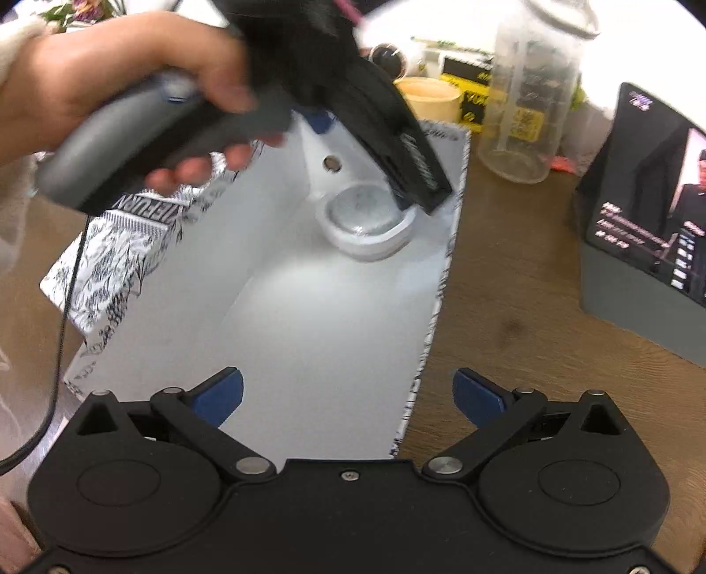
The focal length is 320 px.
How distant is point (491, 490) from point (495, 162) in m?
0.381

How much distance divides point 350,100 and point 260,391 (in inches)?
7.18

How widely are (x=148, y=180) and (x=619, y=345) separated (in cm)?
34.7

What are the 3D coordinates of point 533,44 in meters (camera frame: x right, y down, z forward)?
(0.183, -0.244, 0.218)

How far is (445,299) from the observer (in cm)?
25.0

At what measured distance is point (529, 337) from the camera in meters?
0.225

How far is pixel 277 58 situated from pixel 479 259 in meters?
0.231

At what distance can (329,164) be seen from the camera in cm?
28.9

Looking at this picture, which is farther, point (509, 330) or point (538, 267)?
point (538, 267)

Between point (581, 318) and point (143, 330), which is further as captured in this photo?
point (581, 318)

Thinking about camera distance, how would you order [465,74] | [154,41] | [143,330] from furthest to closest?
[465,74]
[143,330]
[154,41]

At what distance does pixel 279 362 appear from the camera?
0.220 m

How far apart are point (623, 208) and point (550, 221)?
0.292ft

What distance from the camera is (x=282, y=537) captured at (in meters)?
0.038

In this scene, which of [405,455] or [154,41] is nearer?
[154,41]

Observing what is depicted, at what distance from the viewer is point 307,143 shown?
273mm

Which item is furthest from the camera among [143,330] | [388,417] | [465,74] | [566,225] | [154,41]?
[465,74]

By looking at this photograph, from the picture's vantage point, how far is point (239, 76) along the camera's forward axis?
0.326ft

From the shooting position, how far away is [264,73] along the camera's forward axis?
0.361ft

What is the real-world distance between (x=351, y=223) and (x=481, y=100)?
0.932ft

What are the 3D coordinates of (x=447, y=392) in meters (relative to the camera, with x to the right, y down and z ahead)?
(0.066, 0.069, 0.206)

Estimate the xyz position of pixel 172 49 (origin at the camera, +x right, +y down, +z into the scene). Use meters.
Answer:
(-0.063, -0.086, 0.081)

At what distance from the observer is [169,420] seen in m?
0.065
